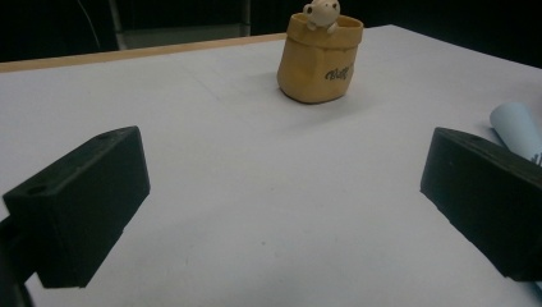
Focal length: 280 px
Tell me whether point [454, 248] is closer to the camera than the pot at [320, 60].
Answer:
yes
Point [455, 294] to the pot at [320, 60], how far? Use centimetres. Number only.
Answer:
21.3
At what distance from the camera does point [194, 23] appear? Use centimetres. Number only.
Answer:
164.3
Could you work out the distance between point [299, 247] and point [191, 177]? Use centimetres. Number only.
Answer:
9.0
If you measured from the camera, how much farther would point [393, 163] be than point [299, 247]? Use centimetres. Number only.
Answer:
7.1
